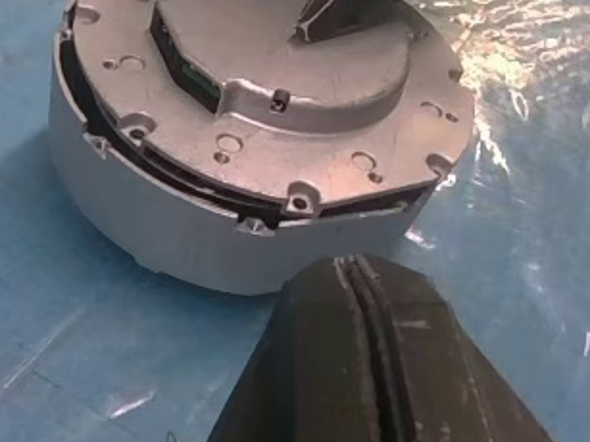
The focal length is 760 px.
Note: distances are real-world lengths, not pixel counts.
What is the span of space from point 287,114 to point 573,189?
0.121 m

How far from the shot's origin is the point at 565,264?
20.5cm

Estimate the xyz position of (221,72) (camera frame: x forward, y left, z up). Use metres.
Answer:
(0.145, 0.014, 0.029)

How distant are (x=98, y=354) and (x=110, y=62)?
0.060 metres

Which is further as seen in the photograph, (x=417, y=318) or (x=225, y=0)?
(x=225, y=0)

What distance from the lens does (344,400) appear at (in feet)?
0.220

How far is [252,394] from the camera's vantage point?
0.073 m

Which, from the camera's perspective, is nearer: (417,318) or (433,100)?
(417,318)

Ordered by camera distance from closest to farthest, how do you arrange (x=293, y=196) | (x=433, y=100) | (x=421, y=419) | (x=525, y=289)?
1. (x=421, y=419)
2. (x=293, y=196)
3. (x=433, y=100)
4. (x=525, y=289)

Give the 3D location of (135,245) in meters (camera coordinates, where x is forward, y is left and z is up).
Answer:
(0.152, 0.032, -0.005)

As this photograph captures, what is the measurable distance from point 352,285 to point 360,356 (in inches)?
0.51

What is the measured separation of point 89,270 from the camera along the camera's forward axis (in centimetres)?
16.7

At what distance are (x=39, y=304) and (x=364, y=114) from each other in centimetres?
7.9

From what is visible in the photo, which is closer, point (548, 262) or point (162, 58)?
point (162, 58)

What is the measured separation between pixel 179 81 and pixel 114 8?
2.7 centimetres

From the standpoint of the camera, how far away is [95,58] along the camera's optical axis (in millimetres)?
149

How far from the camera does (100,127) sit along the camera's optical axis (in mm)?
145

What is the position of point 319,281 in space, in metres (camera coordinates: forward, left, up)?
(0.084, -0.003, -0.007)

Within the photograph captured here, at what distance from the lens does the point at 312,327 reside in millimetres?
75

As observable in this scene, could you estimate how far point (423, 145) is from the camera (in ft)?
0.515

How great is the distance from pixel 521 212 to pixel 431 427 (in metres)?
0.163

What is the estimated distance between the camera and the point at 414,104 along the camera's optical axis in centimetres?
16.5

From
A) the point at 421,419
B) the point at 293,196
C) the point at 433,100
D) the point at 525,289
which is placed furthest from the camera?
the point at 525,289
